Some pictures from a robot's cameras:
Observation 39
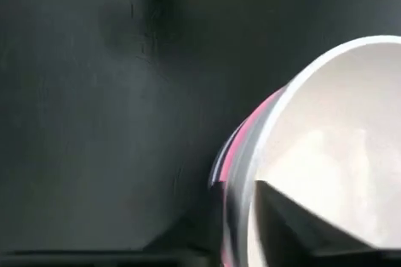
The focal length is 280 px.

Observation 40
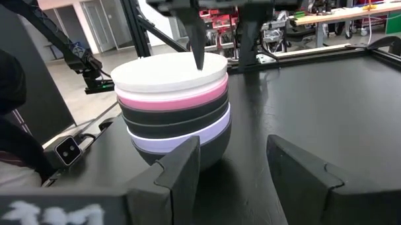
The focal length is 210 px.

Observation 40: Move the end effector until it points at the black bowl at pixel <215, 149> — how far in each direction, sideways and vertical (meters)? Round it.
Left: 0.01 meters, then down: 0.09 meters.
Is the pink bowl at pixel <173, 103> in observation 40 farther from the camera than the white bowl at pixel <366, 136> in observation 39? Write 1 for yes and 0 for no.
1
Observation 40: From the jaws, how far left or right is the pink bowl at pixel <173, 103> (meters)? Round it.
Left: 0.05 meters.
